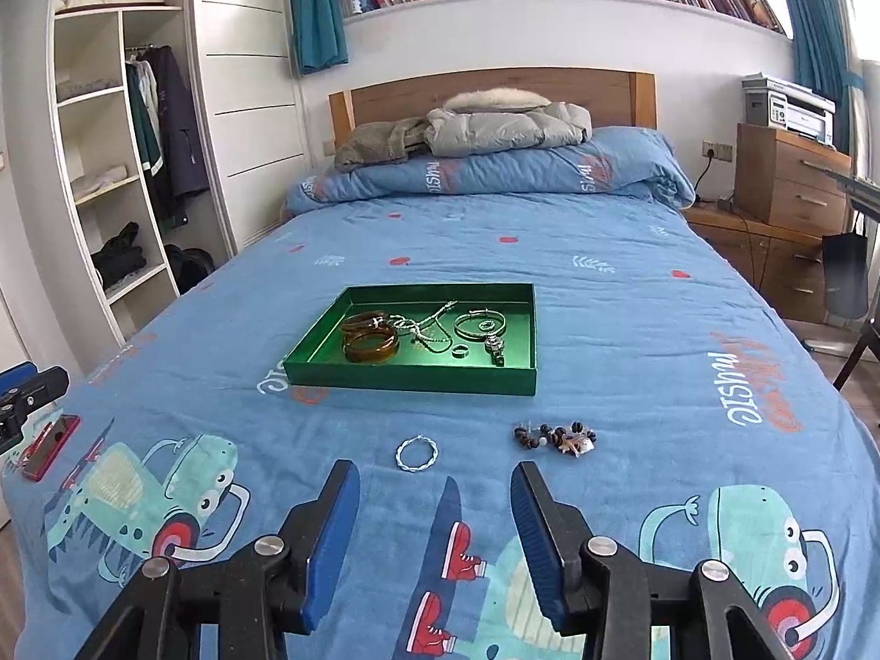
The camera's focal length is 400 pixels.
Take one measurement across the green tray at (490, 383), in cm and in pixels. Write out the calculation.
Real span ≈ 31.1 cm
Edges: (301, 339), (535, 339)
Span in pixels = 535 - 301 = 234 px
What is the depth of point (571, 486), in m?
0.313
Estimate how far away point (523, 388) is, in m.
0.409
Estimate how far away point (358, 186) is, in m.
1.389
